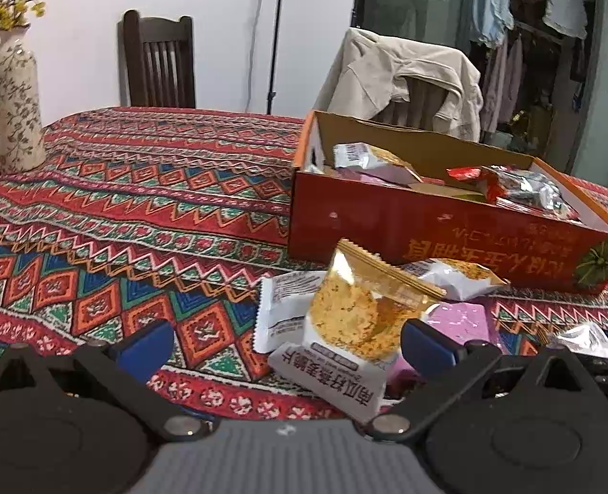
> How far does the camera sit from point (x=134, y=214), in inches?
11.5 in
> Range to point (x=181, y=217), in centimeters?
29.8 cm
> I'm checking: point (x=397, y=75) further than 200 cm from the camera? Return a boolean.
false
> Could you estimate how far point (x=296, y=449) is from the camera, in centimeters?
5.5 cm
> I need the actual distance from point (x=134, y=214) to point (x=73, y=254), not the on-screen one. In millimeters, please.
76 mm
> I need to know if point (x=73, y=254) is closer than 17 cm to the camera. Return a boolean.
false
